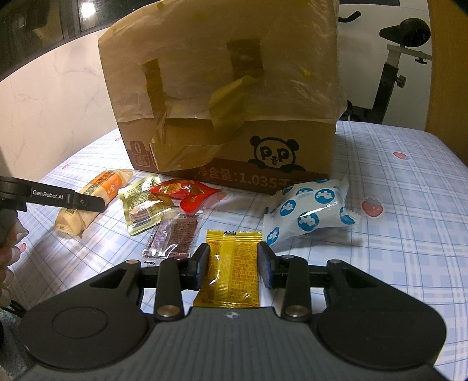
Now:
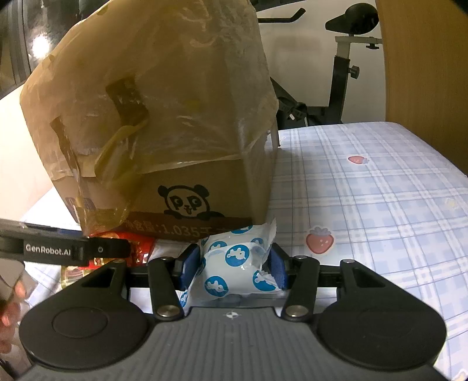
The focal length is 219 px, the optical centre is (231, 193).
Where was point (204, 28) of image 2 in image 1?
[325, 21]
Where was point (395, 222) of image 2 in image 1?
[428, 207]
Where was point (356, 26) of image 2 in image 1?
[408, 38]
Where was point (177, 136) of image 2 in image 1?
[286, 95]
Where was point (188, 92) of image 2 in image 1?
[304, 64]
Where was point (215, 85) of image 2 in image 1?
[326, 64]
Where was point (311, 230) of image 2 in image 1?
[365, 199]
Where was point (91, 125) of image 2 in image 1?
[197, 72]
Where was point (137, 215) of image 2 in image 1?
[217, 162]
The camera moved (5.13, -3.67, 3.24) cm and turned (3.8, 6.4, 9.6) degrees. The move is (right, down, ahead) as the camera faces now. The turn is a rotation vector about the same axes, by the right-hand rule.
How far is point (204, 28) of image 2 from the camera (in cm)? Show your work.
In image 1: (325, 21)
Lens distortion: too large to triangulate
Depth ≈ 9.8 cm
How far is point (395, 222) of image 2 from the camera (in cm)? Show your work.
In image 1: (428, 207)
Lens distortion: too large to triangulate
Depth ≈ 17.0 cm
